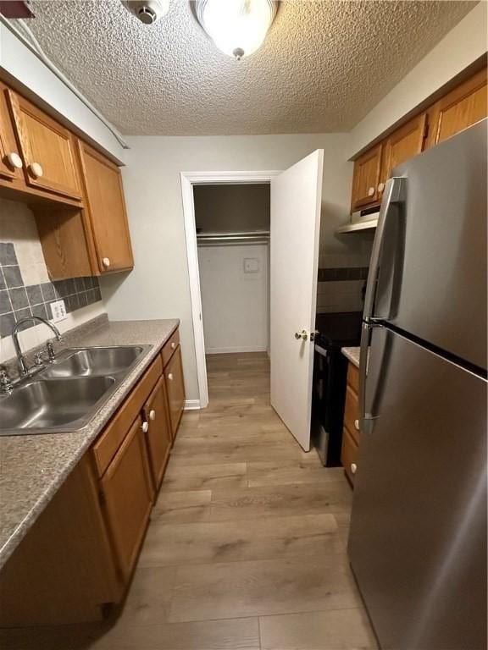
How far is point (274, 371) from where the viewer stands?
7.36 ft

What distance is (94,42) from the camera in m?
1.02

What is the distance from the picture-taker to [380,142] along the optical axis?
161 centimetres

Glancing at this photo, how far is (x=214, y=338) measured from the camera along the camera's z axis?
3.73 metres

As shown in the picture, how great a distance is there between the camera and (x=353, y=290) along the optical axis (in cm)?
223

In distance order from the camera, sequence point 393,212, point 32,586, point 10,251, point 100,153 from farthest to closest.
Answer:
point 100,153 > point 10,251 > point 32,586 > point 393,212

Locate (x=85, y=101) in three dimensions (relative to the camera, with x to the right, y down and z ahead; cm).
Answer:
(-88, -124, 139)

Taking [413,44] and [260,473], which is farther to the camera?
[260,473]

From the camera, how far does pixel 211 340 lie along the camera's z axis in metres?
3.73

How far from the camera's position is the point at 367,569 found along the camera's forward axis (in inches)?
38.8

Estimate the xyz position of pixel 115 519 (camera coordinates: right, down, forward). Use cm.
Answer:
(-51, 77, 99)

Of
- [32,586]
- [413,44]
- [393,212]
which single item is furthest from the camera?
[413,44]

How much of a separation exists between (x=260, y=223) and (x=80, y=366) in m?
2.63

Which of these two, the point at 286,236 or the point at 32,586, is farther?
the point at 286,236

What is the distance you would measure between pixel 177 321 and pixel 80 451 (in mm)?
1435

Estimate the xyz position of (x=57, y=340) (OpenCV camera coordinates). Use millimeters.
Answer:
(-1140, 96, 1530)

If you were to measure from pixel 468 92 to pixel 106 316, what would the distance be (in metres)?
2.54

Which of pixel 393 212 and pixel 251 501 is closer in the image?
pixel 393 212

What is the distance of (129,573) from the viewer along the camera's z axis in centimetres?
109

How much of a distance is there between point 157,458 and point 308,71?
2.22 meters

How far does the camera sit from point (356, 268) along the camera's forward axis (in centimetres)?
218

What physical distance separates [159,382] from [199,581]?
0.99 metres

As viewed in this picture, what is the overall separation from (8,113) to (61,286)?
929 millimetres
